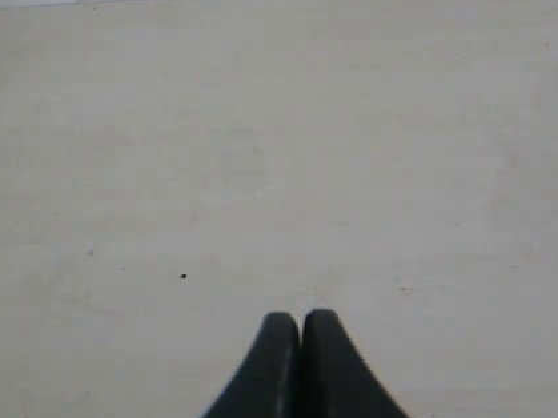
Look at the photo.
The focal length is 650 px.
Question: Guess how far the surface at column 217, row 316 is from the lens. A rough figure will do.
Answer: ~34cm

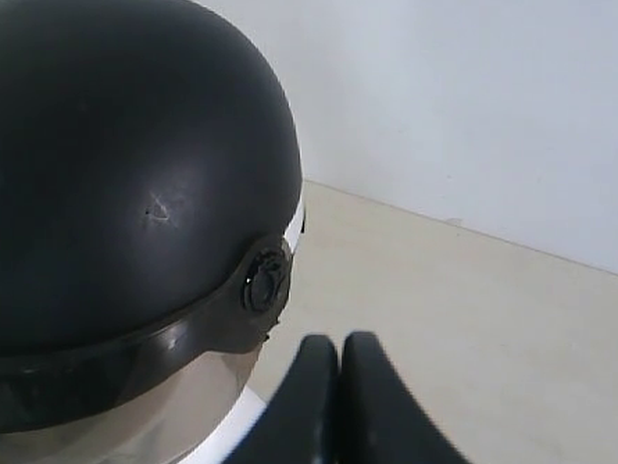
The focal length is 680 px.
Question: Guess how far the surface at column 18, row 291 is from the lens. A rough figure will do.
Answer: ~27cm

